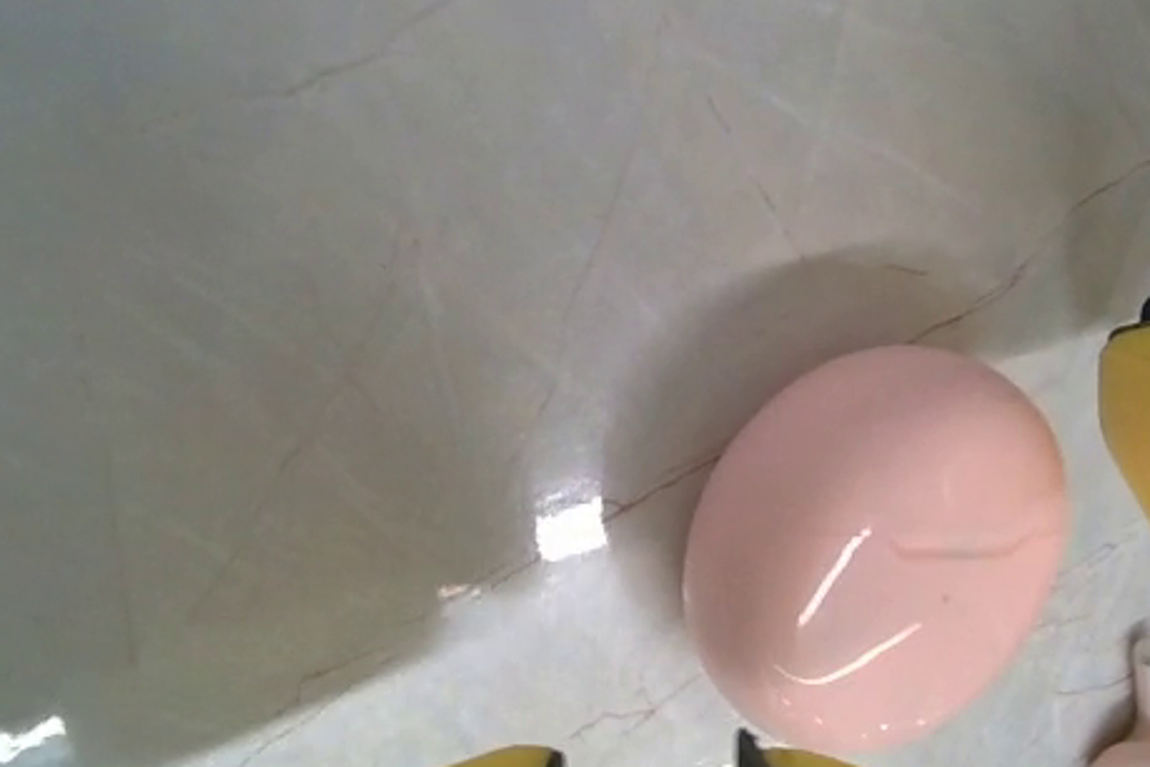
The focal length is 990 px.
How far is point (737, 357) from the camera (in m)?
0.111
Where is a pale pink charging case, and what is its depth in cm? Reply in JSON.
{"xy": [880, 522], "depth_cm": 10.4}
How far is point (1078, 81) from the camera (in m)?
0.122
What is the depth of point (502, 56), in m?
0.089
